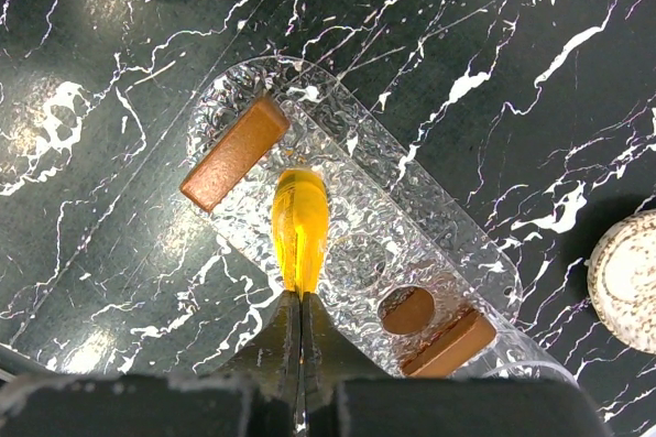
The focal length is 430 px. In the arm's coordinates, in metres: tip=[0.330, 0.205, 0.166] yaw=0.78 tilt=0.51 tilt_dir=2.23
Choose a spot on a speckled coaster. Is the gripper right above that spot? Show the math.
Speckled coaster: at (623, 260)
Where the gripper would land: (289, 195)
Gap right in the picture ≈ 0.258 m
Gap up in the picture ≈ -0.057 m
Picture right, in the arm's axes = (cos(yaw), sin(yaw)) = (cos(0.78), sin(0.78)) = (0.711, 0.703)
Picture up, in the arm's axes = (-sin(yaw), cos(yaw)) = (-0.703, 0.711)
Move = gap right · picture right + gap up · picture up = 0.258 · (0.711, 0.703) + (-0.057) · (-0.703, 0.711) = (0.224, 0.141) m
Goal = tip + move = (0.330, 0.205) + (0.224, 0.141) = (0.554, 0.346) m
Distance to move = √(0.224² + 0.141²) = 0.265 m
Lined up (within 0.02 m)? 0.265 ≥ 0.02, so no
